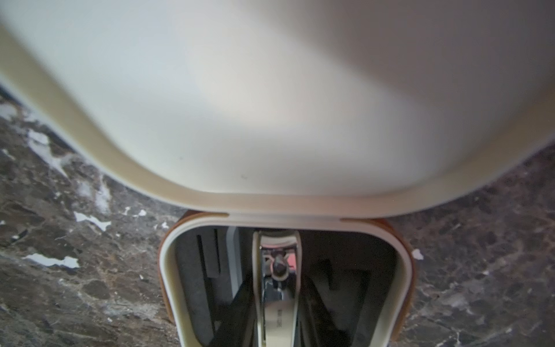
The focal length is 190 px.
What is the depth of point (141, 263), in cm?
11.1
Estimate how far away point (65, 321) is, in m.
0.136
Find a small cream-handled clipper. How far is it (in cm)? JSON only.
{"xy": [276, 247], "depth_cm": 7.7}
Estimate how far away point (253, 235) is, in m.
0.083
